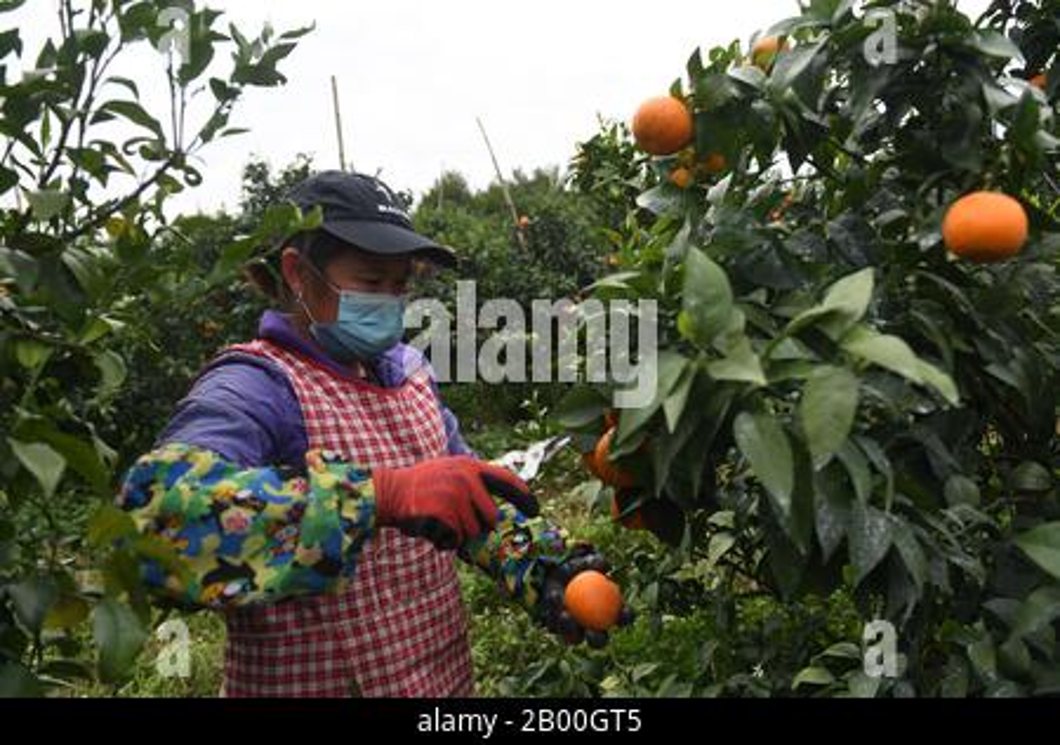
**Depth reading at the face mask located at (361, 326)? In meters, please.**
1.99m

**Please tell me the depth of the red glove located at (446, 498) as seen from the camera. In meters, please.**
1.69m

**From the camera's viewpoint, is the orange fruit located at (985, 227) closer in than the black cap? Write 1 for yes and 0 for no.**
1

